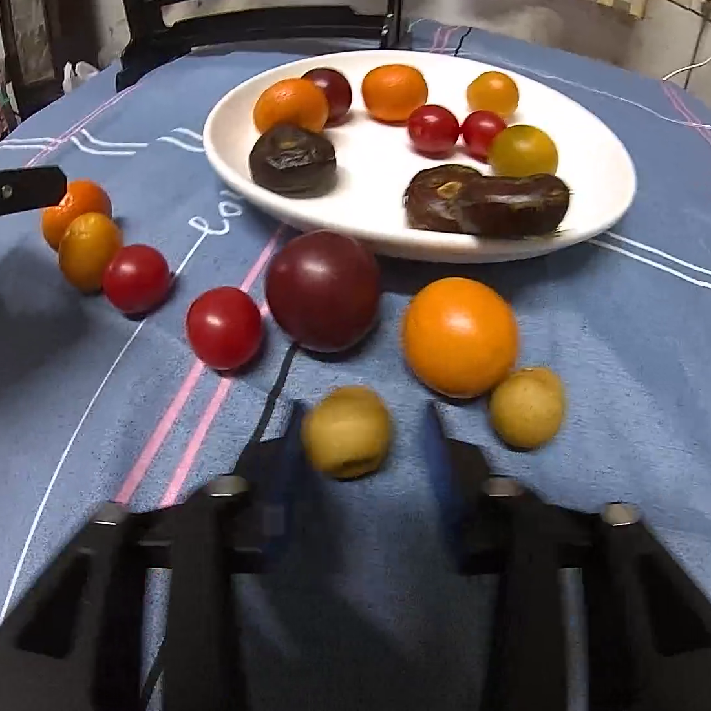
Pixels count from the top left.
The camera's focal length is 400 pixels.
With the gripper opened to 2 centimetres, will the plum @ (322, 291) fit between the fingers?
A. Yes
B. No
B. No
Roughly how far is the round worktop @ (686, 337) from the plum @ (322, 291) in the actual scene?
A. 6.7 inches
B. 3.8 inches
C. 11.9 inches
A. 6.7 inches
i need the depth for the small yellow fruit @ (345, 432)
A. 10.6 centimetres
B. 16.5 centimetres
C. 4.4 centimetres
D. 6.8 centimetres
A. 10.6 centimetres
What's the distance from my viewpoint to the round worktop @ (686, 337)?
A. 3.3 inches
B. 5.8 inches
B. 5.8 inches
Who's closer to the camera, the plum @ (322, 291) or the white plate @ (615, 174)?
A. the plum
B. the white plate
A. the plum
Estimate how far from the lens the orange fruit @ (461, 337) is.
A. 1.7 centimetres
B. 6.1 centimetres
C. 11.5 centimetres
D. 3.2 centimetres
C. 11.5 centimetres
